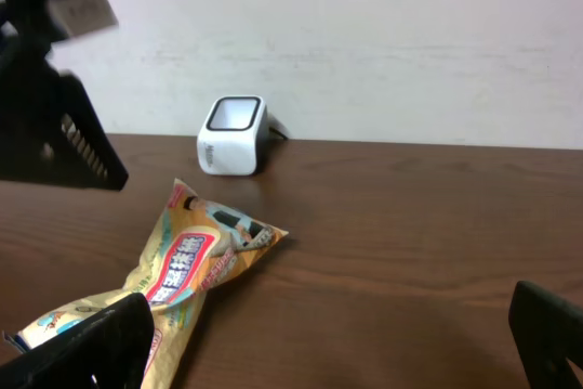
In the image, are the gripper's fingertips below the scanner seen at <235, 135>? Yes.
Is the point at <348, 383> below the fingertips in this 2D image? Yes.
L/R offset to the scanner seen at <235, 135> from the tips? Estimate: 12.5 cm left.
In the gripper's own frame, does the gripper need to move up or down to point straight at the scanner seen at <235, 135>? Move down.
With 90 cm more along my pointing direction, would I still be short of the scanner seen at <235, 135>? No.
